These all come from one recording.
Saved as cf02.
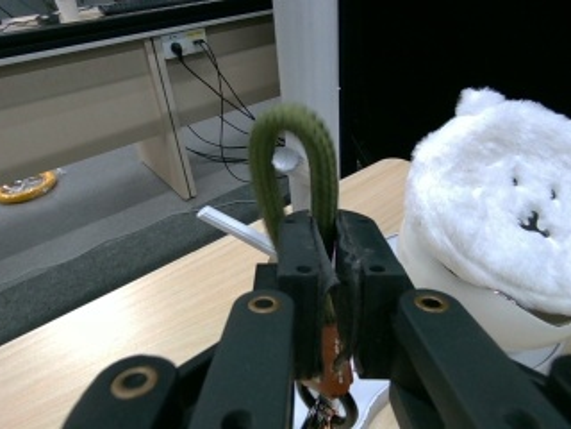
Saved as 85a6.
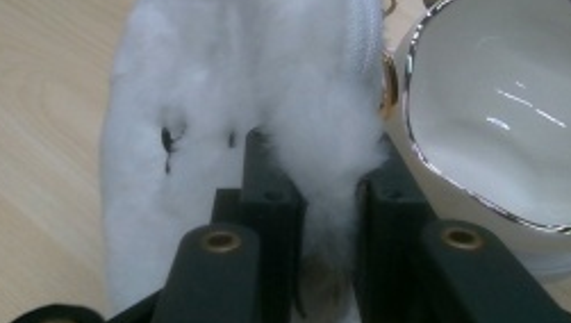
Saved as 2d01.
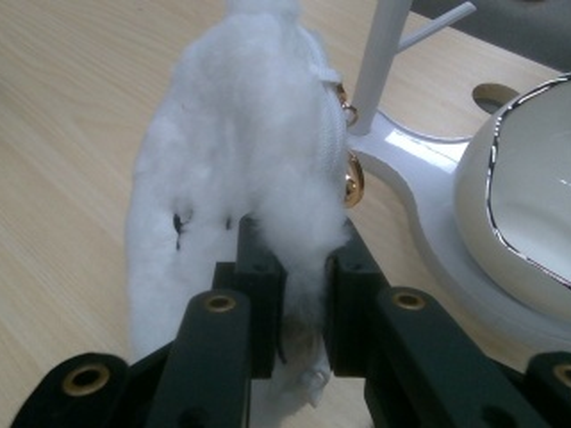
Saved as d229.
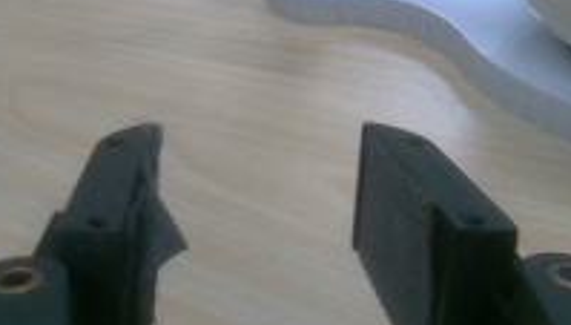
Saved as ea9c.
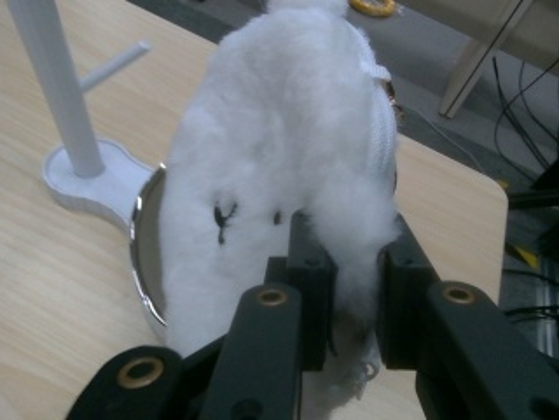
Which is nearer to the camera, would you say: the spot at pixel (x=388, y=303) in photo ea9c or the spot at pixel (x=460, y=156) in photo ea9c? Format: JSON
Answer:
{"estimate": "spot at pixel (x=388, y=303) in photo ea9c"}
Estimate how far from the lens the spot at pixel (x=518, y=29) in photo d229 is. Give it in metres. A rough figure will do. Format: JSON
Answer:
{"estimate_m": 0.26}
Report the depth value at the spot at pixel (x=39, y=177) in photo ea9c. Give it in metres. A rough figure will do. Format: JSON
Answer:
{"estimate_m": 0.29}
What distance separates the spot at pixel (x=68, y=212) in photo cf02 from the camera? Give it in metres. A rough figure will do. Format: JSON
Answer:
{"estimate_m": 1.72}
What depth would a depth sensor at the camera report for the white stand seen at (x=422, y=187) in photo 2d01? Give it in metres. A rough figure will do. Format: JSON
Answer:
{"estimate_m": 0.28}
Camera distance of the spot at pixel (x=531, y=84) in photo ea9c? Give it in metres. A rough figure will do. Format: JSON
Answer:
{"estimate_m": 1.72}
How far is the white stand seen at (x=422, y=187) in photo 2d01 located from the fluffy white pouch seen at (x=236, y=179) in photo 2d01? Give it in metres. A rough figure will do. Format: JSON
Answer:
{"estimate_m": 0.20}
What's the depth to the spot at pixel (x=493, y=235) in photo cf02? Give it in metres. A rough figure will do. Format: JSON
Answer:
{"estimate_m": 0.22}
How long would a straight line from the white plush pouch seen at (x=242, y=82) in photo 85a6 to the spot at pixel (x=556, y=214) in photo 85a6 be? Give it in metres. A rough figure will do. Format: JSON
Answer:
{"estimate_m": 0.22}
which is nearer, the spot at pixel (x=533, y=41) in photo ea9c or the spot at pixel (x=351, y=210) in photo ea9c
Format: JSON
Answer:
{"estimate": "spot at pixel (x=351, y=210) in photo ea9c"}
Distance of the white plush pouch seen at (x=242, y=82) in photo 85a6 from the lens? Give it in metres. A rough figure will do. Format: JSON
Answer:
{"estimate_m": 0.11}
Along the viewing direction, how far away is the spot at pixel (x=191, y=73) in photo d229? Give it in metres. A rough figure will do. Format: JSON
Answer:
{"estimate_m": 0.28}
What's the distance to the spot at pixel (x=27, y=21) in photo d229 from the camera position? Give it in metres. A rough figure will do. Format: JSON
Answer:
{"estimate_m": 0.32}
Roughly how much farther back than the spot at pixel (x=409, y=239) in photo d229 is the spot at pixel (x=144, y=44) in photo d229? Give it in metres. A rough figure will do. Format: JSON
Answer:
{"estimate_m": 0.21}
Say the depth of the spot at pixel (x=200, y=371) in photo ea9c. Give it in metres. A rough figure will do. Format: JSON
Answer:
{"estimate_m": 0.06}
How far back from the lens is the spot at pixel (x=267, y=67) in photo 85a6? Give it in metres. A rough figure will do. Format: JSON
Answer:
{"estimate_m": 0.09}
